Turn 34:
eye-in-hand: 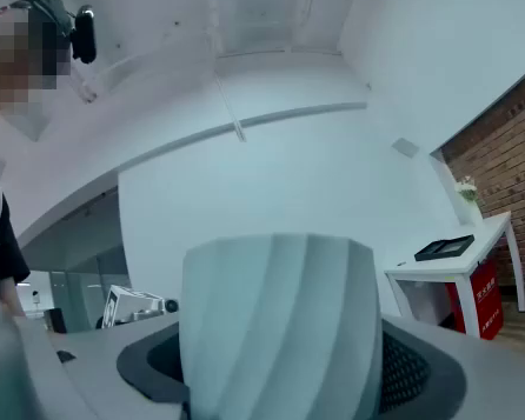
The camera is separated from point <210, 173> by 4.0 feet.
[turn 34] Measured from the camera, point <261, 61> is 4.9 feet away.
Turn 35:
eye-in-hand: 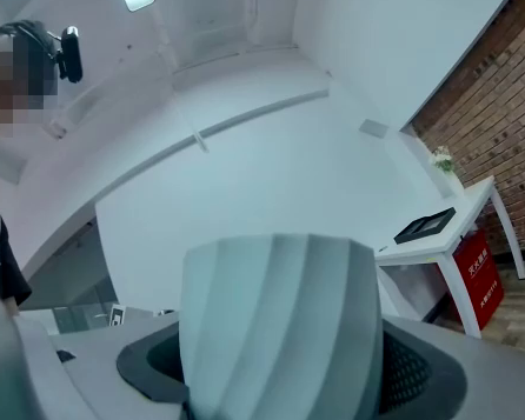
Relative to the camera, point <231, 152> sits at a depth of 4.2 feet.
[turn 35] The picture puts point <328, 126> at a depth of 4.3 feet.
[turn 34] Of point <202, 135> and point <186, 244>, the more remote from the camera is point <202, 135>.
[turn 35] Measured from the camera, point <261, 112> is 4.5 feet away.
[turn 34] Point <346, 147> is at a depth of 4.1 feet.
